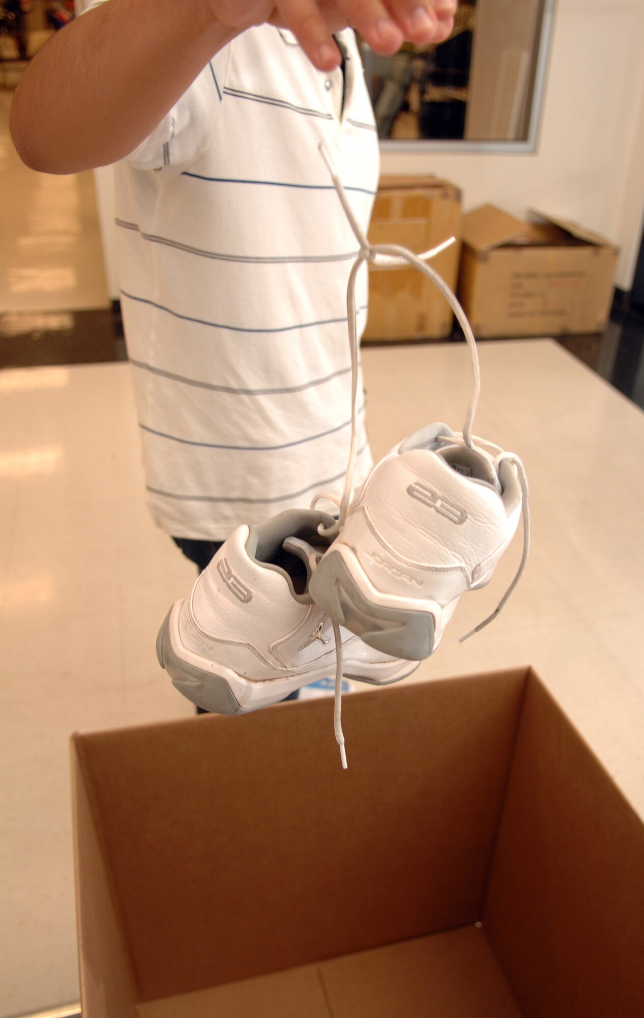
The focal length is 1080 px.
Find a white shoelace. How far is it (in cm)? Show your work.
Position in the image: (398, 260)
Opposite edges: (321, 143), (342, 764)
Size in pixels = sqrt((342 - 321)**2 + (764 - 143)**2) = 621 px
Real size ~ 42.3 cm
Distance from the camera = focal length * real size / size in pixels = 1080 * 42.3 / 621 = 73.6 cm
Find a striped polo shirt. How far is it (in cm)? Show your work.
Position in the image: (246, 286)
Opposite edges: (222, 538), (266, 25)
Size in pixels = sqrt((266 - 222)**2 + (538 - 25)**2) = 515 px
Real size ~ 55.7 cm
Distance from the camera = focal length * real size / size in pixels = 1080 * 55.7 / 515 = 116.8 cm
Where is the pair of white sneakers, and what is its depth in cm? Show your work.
Position in the image: (350, 560)
Opposite edges: (207, 707), (477, 361)
Size in pixels = sqrt((477 - 207)**2 + (707 - 361)**2) = 439 px
Real size ~ 32.7 cm
Distance from the camera = focal length * real size / size in pixels = 1080 * 32.7 / 439 = 80.4 cm
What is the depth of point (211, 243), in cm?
112.0
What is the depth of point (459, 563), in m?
0.761
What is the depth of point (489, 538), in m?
0.759
